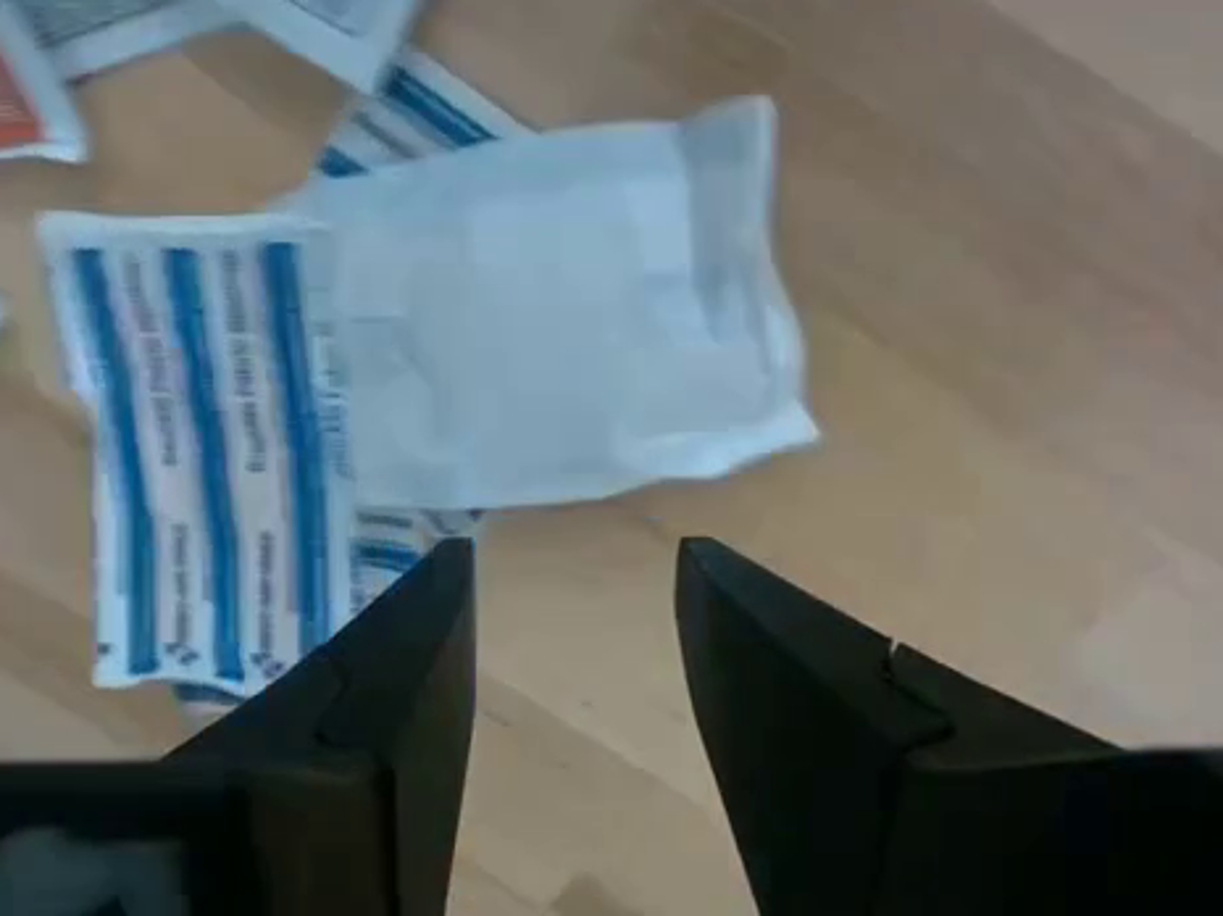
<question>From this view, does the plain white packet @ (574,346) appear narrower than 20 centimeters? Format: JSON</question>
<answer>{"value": true}</answer>
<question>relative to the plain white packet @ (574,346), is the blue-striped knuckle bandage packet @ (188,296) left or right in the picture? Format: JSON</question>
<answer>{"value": "left"}</answer>
